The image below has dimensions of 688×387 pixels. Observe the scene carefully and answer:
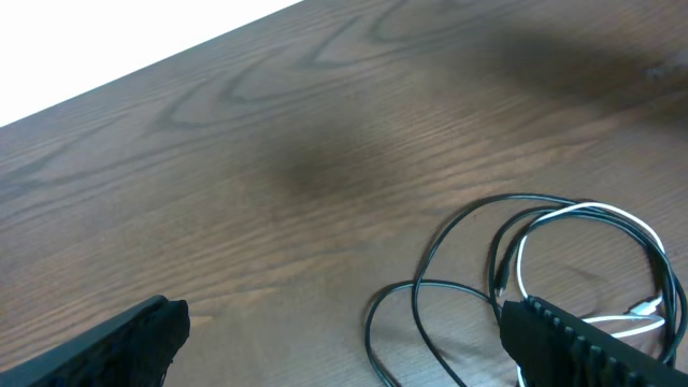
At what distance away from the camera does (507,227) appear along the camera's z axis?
0.353 metres

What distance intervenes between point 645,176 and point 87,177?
627 millimetres

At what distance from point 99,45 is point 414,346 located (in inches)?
19.59

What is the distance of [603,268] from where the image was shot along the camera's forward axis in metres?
0.331

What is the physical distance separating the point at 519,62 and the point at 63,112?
1.918 ft

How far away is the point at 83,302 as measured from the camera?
37.2 centimetres

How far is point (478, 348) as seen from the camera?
0.320m

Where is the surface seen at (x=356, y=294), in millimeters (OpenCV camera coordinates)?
(10, 99, 347)

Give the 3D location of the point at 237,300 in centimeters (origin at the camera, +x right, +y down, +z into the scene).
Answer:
(-11.2, 10.8, 35.6)

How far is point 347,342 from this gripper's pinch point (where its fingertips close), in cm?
26.1

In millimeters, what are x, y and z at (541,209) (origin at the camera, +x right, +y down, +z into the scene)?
(199, 15, 355)

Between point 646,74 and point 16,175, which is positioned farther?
point 16,175

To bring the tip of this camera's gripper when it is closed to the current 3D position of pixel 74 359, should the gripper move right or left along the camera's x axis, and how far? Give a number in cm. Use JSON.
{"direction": "left", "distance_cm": 4.8}

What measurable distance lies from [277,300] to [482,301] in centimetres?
20.0

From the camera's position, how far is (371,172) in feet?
1.270

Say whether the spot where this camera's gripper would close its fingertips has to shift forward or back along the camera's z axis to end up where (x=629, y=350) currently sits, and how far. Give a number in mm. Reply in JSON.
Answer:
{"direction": "back", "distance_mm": 31}

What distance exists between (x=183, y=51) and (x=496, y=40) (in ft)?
1.339

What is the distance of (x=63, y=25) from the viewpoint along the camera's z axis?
386 millimetres

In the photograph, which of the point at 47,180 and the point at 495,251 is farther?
the point at 47,180

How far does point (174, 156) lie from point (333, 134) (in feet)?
0.637

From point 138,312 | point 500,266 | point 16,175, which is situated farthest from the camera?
point 16,175

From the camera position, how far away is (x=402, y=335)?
1.084ft

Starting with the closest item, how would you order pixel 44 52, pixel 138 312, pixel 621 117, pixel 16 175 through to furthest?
pixel 138 312, pixel 621 117, pixel 44 52, pixel 16 175

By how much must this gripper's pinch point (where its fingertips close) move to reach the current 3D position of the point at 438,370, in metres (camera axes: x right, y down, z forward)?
(0.085, 0.127, 0.223)

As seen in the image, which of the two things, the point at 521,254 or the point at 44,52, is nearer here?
the point at 521,254

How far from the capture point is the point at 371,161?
39.1 cm

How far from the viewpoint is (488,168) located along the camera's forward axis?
37.5 cm
